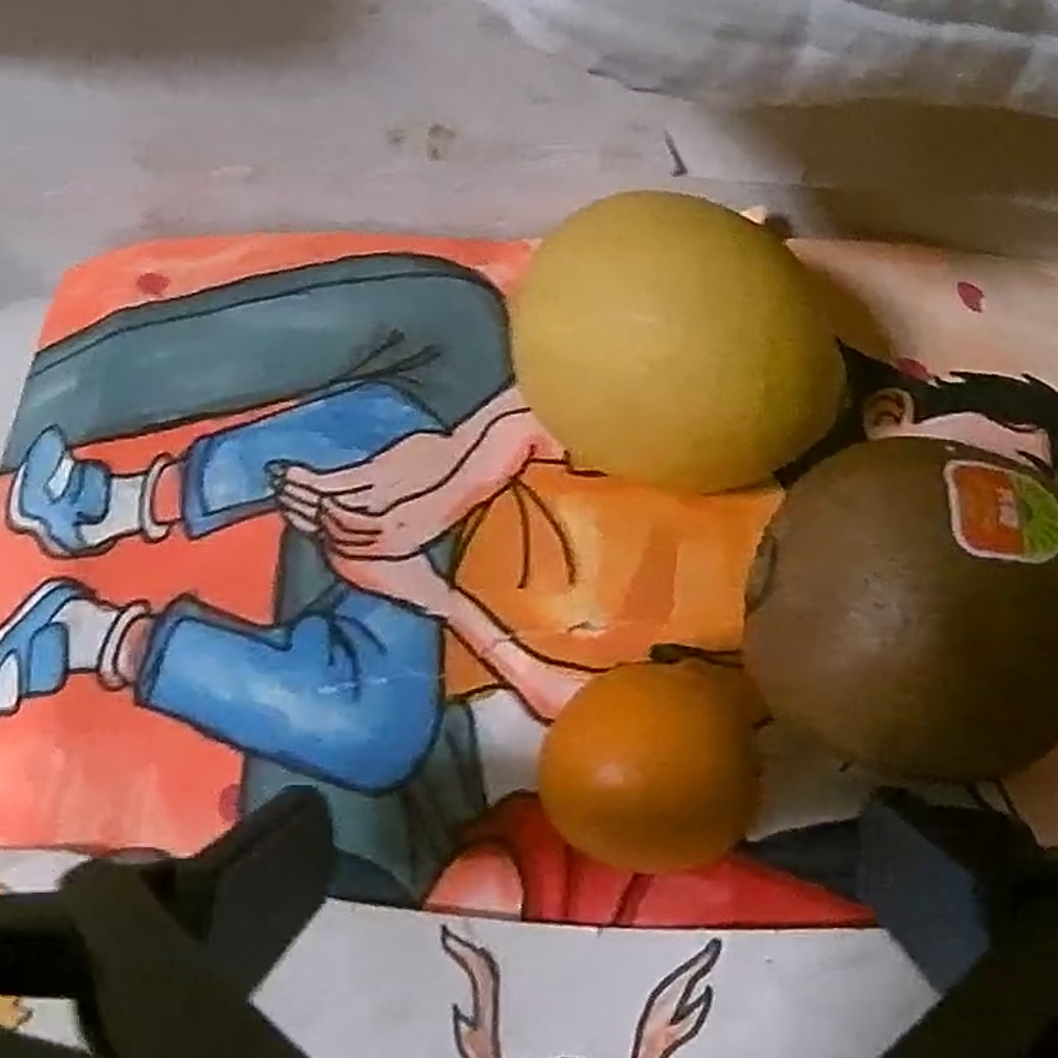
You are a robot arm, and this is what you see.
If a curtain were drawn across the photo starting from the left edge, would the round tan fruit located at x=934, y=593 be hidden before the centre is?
no

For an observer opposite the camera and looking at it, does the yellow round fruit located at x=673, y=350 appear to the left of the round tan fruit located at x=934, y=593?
no

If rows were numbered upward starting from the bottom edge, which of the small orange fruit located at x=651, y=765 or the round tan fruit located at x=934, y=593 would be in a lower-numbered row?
the small orange fruit

